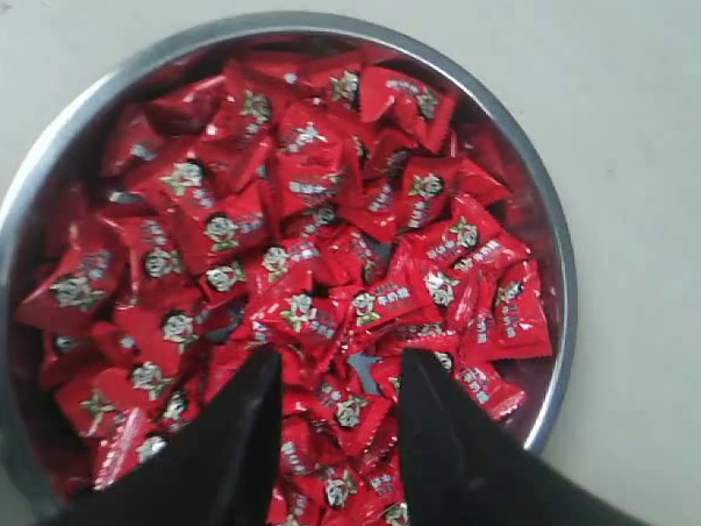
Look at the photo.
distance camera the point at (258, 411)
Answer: 9.0 centimetres
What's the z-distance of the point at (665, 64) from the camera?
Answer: 32.2 centimetres
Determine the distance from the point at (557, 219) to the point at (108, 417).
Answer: 20.4 centimetres
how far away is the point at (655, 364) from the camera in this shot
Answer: 31.7 centimetres
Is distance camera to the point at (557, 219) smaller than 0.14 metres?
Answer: no
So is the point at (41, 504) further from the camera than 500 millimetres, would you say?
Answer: no
